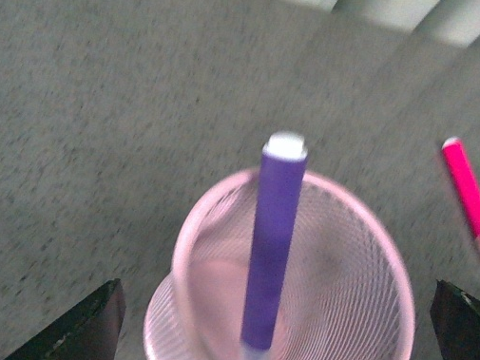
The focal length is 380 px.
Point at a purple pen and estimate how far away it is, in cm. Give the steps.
Pixel: (275, 249)
Edge pixels: (250, 260), (286, 266)
Size in the image = √((286 − 250)² + (266 − 260)²) = 36 px
Physical size ≈ 1.3 cm
Distance from the camera = focal length × physical size / size in the image = 380 × 1.3 / 36 = 13.7 cm
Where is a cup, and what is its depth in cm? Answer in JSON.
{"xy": [354, 267], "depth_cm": 15.5}
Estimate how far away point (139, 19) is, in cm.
30.0
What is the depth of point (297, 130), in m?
0.306
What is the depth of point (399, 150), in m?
0.342
